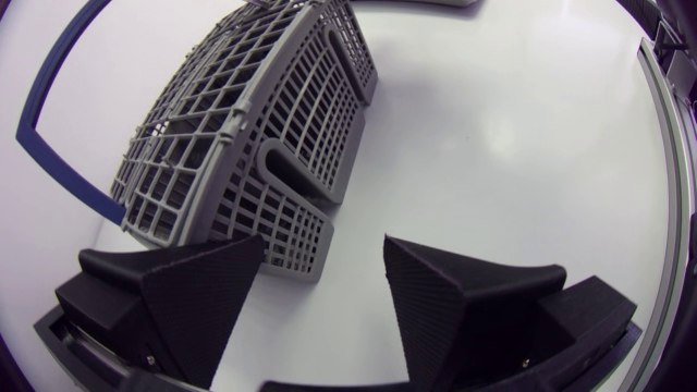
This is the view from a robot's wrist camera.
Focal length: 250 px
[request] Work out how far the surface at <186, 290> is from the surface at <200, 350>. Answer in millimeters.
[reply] 22 millimetres
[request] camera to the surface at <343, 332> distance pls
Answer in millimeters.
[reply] 147 millimetres
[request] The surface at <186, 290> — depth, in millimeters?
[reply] 51 millimetres
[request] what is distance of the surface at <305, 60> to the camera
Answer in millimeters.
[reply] 135 millimetres
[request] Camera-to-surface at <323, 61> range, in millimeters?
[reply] 154 millimetres
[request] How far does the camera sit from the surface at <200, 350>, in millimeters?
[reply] 52 millimetres
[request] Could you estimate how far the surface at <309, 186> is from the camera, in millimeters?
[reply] 166 millimetres
